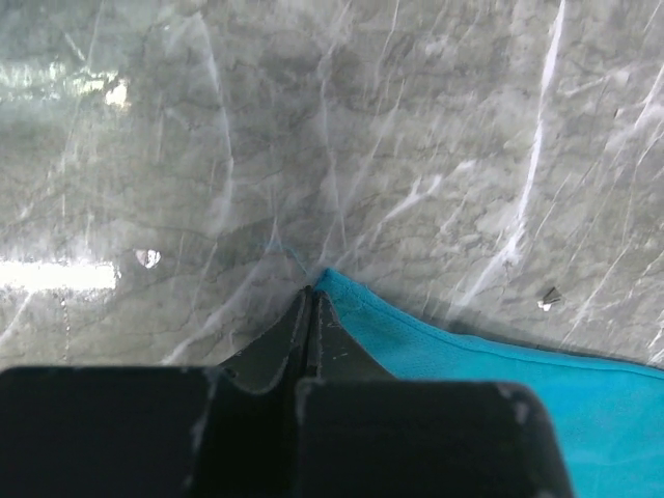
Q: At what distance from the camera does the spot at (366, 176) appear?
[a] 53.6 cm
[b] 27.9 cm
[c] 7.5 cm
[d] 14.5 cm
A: [d] 14.5 cm
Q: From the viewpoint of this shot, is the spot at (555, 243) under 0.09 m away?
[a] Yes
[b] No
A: [b] No
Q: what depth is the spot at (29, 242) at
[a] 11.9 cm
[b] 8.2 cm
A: [a] 11.9 cm
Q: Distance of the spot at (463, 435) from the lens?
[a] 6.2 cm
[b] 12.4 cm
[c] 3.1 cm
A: [c] 3.1 cm
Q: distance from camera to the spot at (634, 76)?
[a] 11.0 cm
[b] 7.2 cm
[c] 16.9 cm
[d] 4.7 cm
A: [c] 16.9 cm
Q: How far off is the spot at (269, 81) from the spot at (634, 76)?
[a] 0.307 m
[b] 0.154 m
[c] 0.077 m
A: [b] 0.154 m
